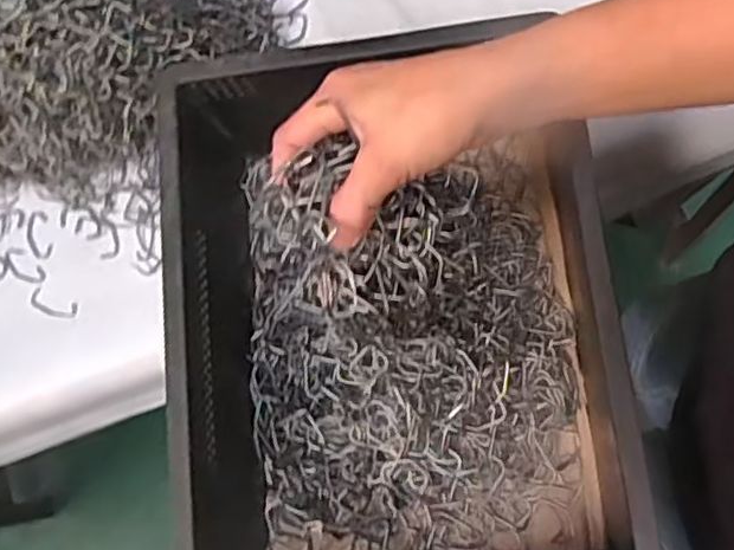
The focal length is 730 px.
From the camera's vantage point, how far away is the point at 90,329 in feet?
1.837

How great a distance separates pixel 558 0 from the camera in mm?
556

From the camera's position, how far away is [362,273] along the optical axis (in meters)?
0.374

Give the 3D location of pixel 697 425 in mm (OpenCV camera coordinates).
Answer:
(199, 91, 415)

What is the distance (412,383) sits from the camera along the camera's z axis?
45.4cm

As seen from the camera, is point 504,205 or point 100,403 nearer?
point 504,205

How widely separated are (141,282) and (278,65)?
0.201m

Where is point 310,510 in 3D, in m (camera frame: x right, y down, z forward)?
(-0.034, 0.152, 0.486)

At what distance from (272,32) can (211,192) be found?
5.43 inches

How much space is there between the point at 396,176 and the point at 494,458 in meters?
0.220

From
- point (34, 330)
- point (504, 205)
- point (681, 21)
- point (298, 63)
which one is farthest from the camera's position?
point (34, 330)

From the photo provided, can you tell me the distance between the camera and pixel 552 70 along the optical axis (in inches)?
11.88

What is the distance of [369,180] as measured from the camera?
0.337m

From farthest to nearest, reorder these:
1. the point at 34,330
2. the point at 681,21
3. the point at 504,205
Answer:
the point at 34,330 → the point at 504,205 → the point at 681,21

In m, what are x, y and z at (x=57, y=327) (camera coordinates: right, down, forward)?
(-0.215, 0.037, 0.565)

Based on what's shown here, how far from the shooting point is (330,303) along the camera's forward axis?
37.8 cm

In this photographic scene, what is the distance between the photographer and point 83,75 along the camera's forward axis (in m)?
0.524

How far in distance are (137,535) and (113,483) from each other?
10.2cm

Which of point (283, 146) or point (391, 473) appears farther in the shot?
point (391, 473)

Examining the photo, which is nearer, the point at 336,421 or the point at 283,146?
the point at 283,146

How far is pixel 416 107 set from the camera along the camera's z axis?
1.048 ft

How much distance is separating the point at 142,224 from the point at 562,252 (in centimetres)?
30.7

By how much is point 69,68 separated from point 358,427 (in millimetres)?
297
